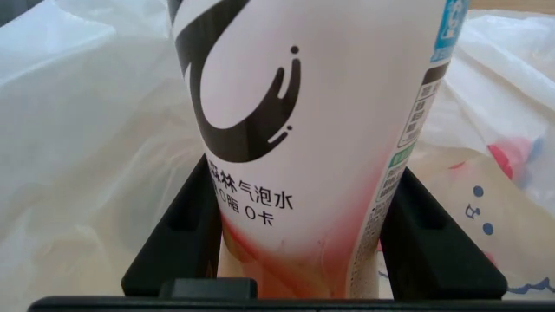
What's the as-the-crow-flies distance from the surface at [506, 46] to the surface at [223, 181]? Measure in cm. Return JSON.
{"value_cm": 16.0}
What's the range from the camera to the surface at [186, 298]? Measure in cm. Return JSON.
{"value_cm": 5.5}
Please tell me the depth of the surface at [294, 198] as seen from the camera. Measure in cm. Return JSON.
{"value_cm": 7.0}
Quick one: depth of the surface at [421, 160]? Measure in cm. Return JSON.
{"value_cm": 19.2}
